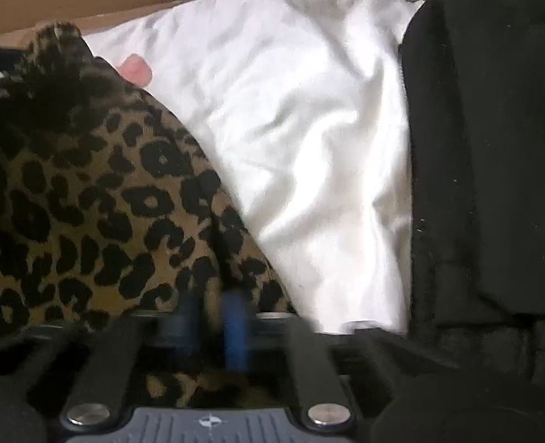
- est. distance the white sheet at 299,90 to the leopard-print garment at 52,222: 16.4 cm
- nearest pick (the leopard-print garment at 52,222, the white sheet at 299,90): the leopard-print garment
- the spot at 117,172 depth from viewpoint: 20.4 cm
